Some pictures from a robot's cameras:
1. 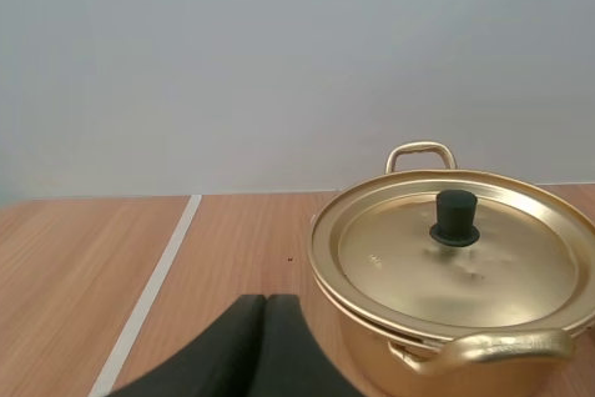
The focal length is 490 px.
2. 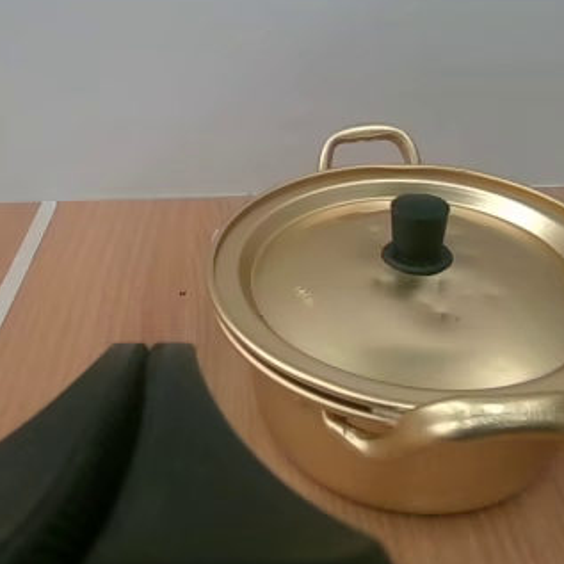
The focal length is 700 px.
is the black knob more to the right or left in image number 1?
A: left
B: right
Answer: B
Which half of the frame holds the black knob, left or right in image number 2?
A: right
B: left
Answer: A
